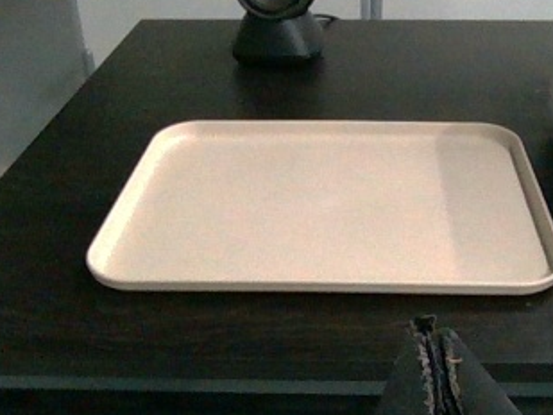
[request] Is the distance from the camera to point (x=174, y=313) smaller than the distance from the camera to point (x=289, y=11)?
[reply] Yes
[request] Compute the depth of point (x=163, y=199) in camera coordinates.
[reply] 54.6 centimeters
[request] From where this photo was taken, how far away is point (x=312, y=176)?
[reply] 56.2 centimeters
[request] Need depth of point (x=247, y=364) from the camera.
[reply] 40.3 centimeters
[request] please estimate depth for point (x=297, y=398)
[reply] 40.5 centimeters
